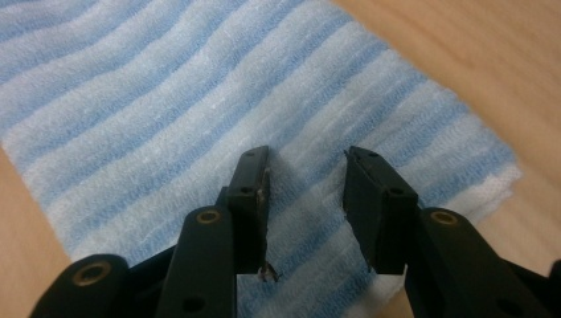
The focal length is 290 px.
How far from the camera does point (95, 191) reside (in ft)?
0.401

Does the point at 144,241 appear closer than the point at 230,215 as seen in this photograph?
No

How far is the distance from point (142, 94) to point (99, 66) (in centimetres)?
2.9

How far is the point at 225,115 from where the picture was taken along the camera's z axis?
0.420ft

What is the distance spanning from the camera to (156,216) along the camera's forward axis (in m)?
0.108

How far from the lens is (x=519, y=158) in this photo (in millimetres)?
114

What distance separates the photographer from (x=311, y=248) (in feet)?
0.305

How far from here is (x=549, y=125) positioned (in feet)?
0.383

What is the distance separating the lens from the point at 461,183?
0.113 meters

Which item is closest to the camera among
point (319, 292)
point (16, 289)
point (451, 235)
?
point (451, 235)

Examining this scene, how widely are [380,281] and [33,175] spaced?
0.148m

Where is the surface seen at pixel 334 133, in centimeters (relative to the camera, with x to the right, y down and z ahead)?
(2.3, -1.1, 11.8)

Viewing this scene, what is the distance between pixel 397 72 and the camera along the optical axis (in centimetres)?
12.7

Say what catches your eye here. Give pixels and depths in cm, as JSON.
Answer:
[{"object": "towel", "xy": [199, 113], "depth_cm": 12.9}]

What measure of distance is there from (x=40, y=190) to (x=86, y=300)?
0.102 meters

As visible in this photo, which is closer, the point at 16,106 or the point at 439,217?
the point at 439,217

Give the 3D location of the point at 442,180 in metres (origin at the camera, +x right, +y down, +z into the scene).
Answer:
(0.065, 0.008, 0.114)

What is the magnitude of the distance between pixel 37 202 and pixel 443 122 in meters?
0.177
